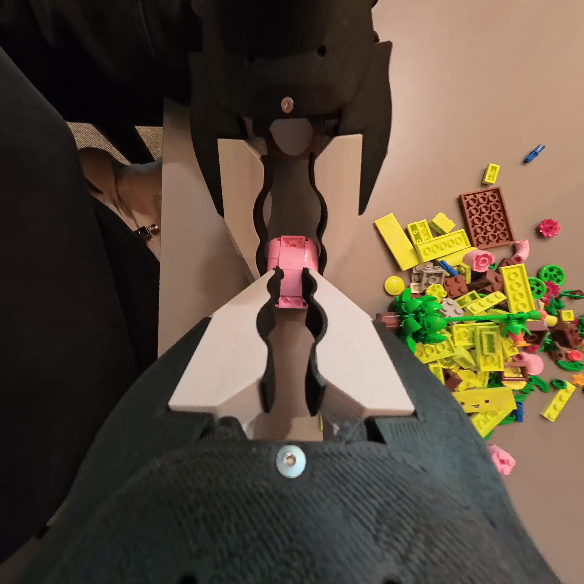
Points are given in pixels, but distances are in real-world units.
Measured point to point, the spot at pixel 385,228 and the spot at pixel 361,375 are one hundred sixty-six millimetres apart.
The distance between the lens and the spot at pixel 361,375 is seventy-two millimetres.
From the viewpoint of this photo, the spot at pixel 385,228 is two hundred six millimetres away.
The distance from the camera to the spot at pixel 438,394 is sixty-seven millimetres.
